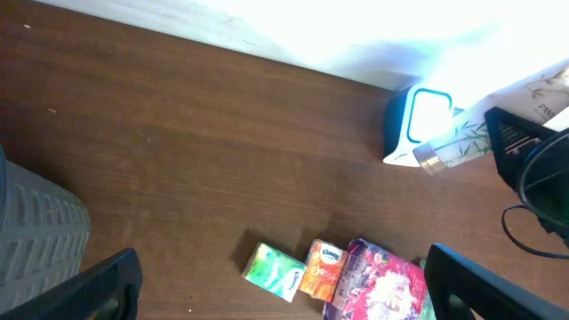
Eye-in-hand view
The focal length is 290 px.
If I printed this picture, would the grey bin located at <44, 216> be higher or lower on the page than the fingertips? higher
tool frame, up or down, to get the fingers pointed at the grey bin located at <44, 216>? down
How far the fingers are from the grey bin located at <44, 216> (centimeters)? 22.7cm
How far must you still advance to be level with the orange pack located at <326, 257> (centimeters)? 24.6cm
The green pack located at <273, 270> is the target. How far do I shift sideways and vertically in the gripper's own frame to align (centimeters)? left: 1.6cm / down: 23.4cm
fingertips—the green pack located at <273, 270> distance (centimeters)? 31.9cm
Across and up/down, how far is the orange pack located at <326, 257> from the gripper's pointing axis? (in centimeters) right: 6.0cm / down: 24.1cm
